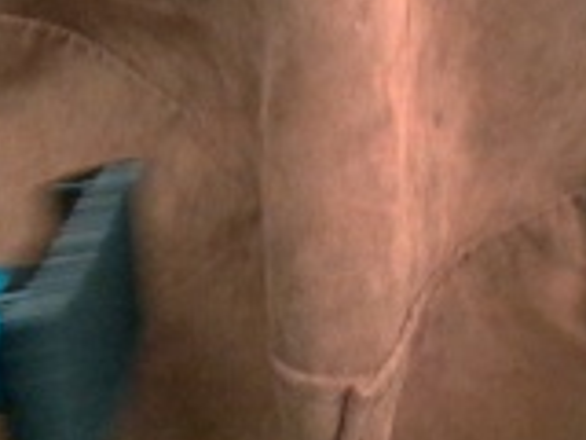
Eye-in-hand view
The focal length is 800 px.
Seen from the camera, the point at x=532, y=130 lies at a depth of 99 millimetres.
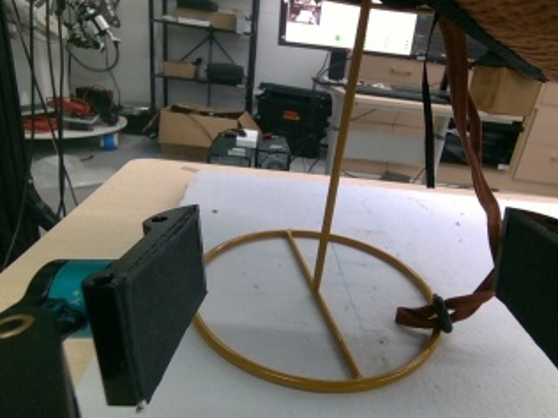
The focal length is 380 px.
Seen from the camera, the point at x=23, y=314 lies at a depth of 66 millimetres.
